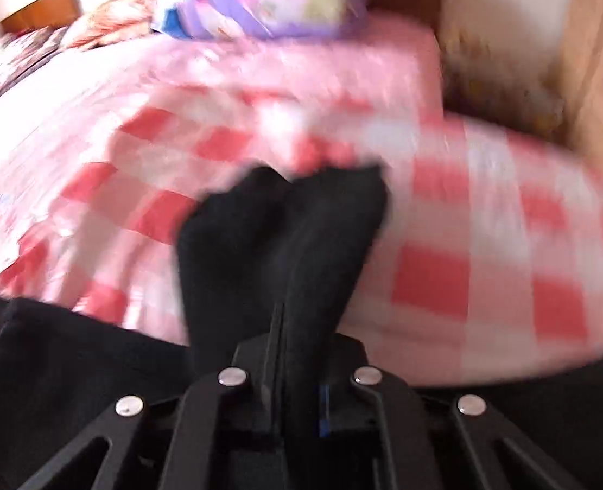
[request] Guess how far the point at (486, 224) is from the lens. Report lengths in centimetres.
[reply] 26.4cm.
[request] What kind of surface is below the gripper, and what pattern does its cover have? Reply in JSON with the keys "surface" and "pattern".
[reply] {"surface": "bed", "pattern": "red and white checks"}
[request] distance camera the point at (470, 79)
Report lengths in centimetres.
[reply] 105.2cm.
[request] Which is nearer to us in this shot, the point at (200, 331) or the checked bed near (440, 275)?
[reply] The point at (200, 331).
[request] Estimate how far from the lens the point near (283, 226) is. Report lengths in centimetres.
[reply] 24.4cm.
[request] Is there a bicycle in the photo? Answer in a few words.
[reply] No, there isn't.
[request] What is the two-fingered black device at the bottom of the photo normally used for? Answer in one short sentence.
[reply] It is used for gripping and picking up objects.
